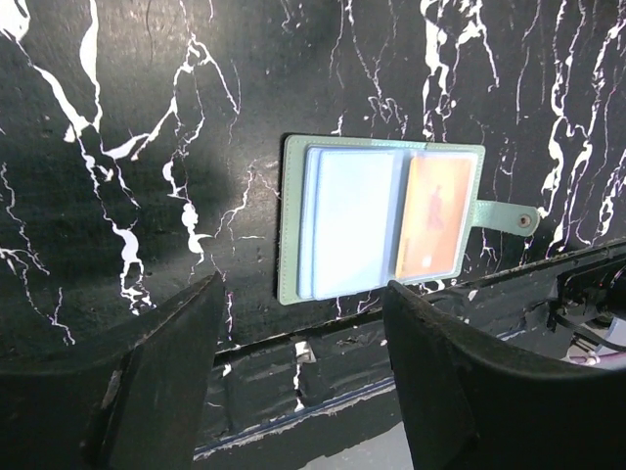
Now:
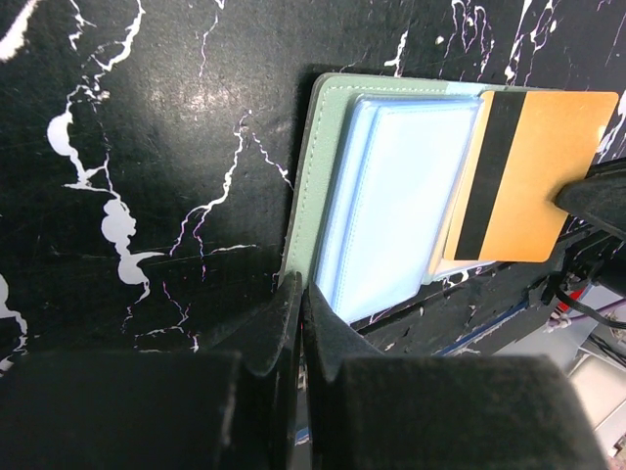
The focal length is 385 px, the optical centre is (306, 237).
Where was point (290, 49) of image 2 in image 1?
[274, 129]
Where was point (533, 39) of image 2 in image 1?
[439, 112]
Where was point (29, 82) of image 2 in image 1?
[158, 149]
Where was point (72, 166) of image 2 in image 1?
[171, 186]
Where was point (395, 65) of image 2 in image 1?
[338, 133]
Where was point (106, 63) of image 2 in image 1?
[188, 140]
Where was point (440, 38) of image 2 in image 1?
[366, 117]
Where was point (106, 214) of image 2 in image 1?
[184, 211]
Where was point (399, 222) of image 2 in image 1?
[357, 226]
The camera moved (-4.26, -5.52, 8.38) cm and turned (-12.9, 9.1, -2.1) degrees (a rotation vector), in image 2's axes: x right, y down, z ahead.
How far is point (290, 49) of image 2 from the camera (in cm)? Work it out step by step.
In image 1: (274, 129)
Lens distortion: small
Without the rotation = (274, 129) rotated by (12.9, -9.1, 2.1) degrees = (211, 20)
Shift in x = 211 - 290 = -79 px
Pixels from centre = 211 - 306 = -95 px
Depth = (focal length * move right - pixels from centre * move ahead) / shift = (385 * (-4.26) - (-95) * 8.38) / (-79) = (-1640.1 - (-796.1)) / (-79) = -844 / (-79) = 10.7 cm
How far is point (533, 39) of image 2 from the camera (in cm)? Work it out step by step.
In image 1: (439, 112)
Lens distortion: small
Without the rotation = (439, 112) rotated by (12.9, -9.1, 2.1) degrees = (390, 19)
Shift in x = 390 - 533 = -143 px
Pixels from centre = 390 - 306 = 84 px
Depth = (focal length * move right - pixels from centre * move ahead) / shift = (385 * (-4.26) - 84 * 8.38) / (-143) = (-1640.1 - 703.92) / (-143) = -2344.02 / (-143) = 16.4 cm
